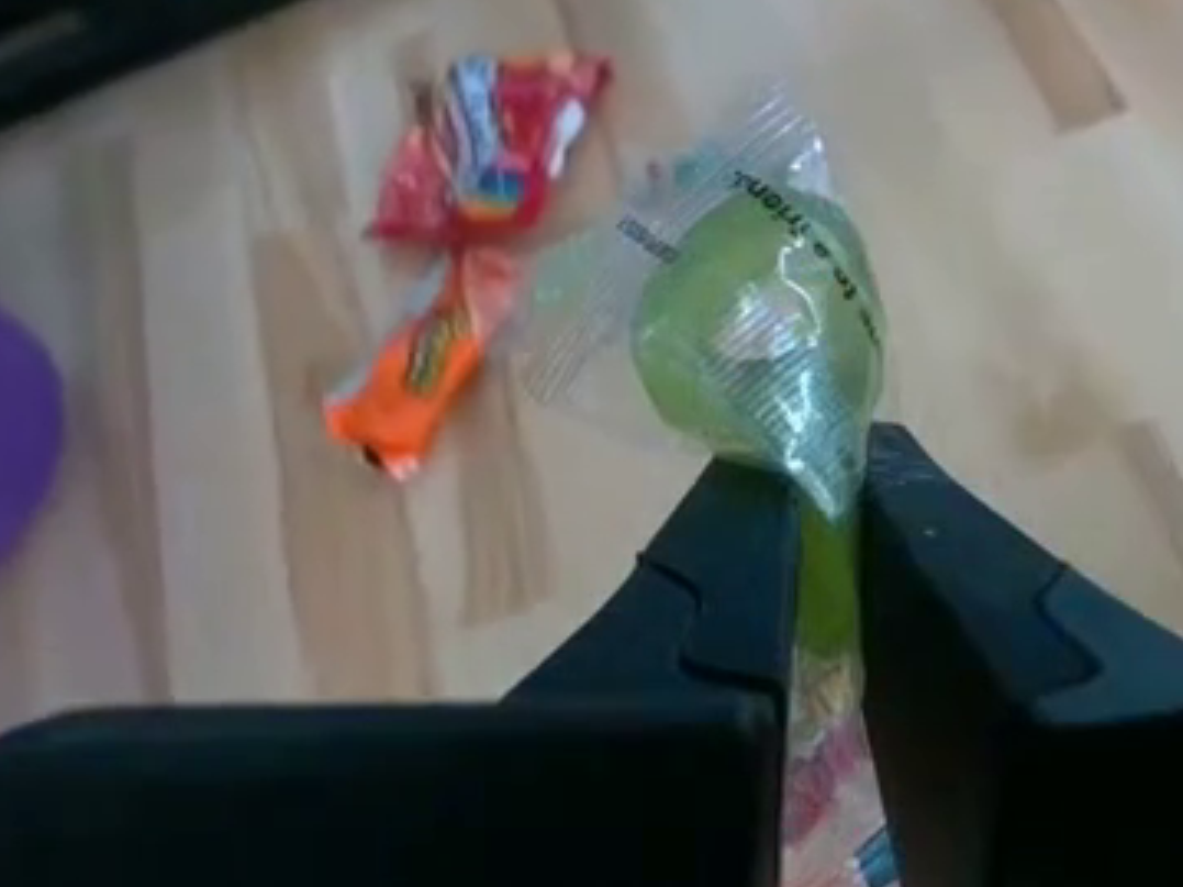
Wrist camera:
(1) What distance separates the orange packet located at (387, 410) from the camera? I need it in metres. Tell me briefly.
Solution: The camera sees the orange packet located at (387, 410) at a depth of 0.342 metres.
